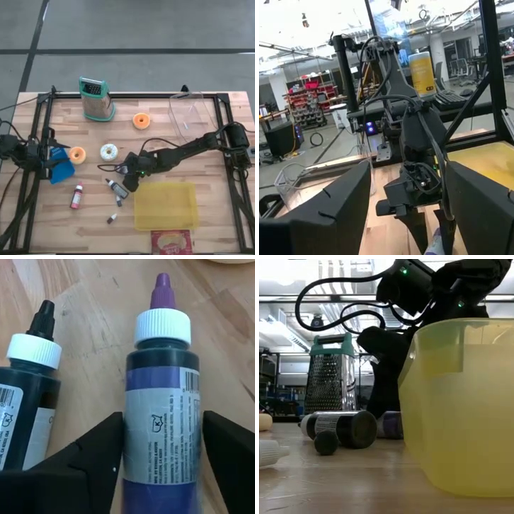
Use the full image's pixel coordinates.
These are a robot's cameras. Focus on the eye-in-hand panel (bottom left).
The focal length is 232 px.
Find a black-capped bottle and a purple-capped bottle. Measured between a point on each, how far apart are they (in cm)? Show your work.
Black-capped bottle: at (20, 397), depth ≈ 11.3 cm
Purple-capped bottle: at (160, 415), depth ≈ 9.1 cm
Difference in the image plane ≈ 6.8 cm
Depth difference = 11.3 − 9.1 = 2.2 cm
Distance = √(difference in the image plane² + depth difference²) = √(6.8² + 2.2²) = 7.1 cm
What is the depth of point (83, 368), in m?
0.142
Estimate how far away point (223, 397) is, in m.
0.117
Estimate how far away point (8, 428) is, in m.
0.110
